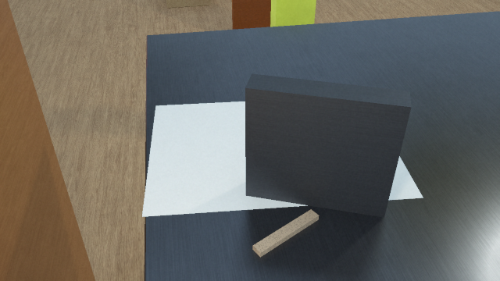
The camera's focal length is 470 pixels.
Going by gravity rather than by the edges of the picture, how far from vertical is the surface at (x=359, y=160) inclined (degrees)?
0°
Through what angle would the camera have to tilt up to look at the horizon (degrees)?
36°
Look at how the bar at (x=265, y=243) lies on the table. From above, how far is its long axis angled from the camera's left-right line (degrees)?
39°
